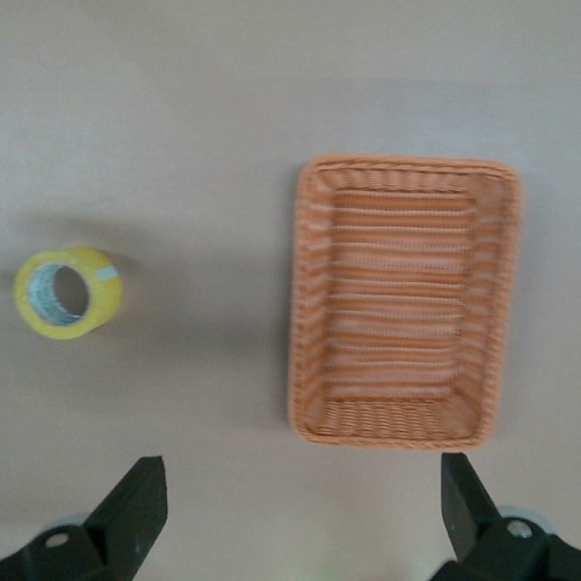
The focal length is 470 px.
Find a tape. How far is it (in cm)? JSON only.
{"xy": [39, 305], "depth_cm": 57.8}
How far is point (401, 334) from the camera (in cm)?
60.2
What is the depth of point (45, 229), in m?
0.595
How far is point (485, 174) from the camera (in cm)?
51.3
